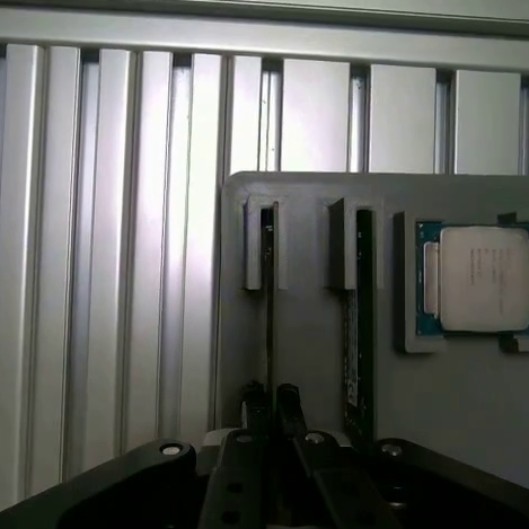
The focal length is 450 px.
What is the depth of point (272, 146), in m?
0.20
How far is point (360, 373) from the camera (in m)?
0.17
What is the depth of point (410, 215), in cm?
17.8
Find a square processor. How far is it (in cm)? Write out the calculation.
Location: (479, 272)
Edges: (479, 226), (479, 332)
Size in pixels = 332 − 226 = 106 px
Actual size ≈ 4.2 cm
Distance = focal length × actual size ÷ size in pixels = 450 × 4.2 ÷ 106 = 17.8 cm
